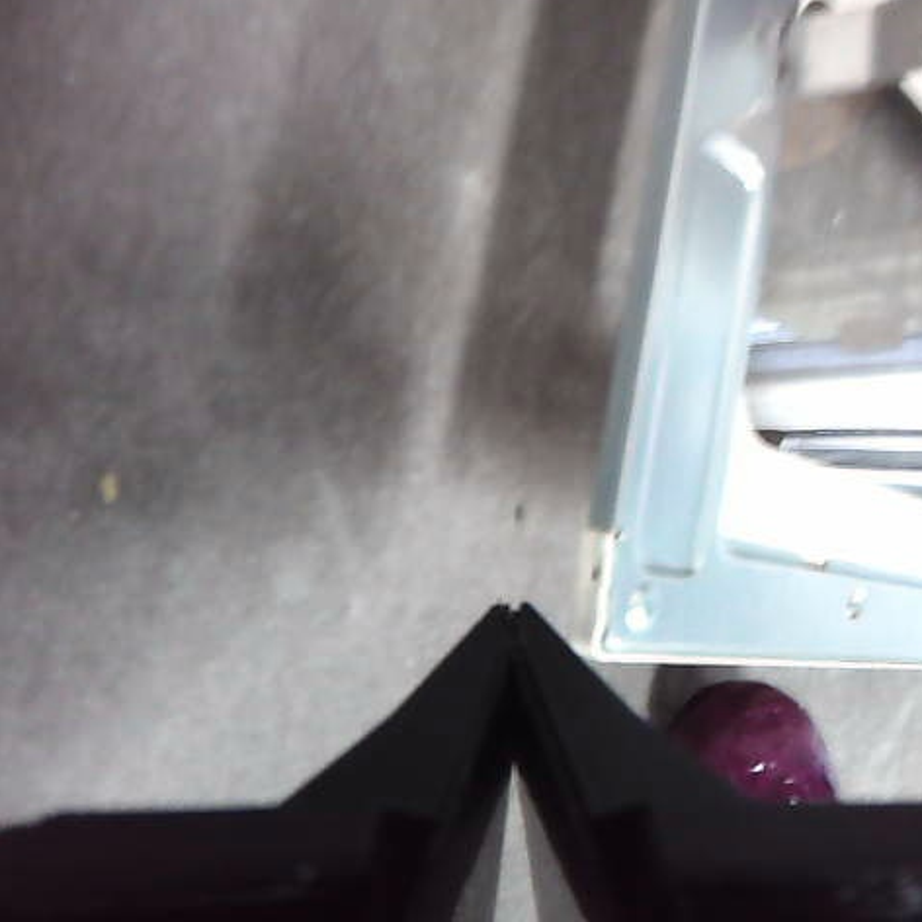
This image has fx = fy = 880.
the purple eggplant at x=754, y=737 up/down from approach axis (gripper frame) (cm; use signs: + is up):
-6.7
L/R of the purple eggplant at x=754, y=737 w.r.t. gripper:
right
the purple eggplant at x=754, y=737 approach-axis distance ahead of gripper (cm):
7.1
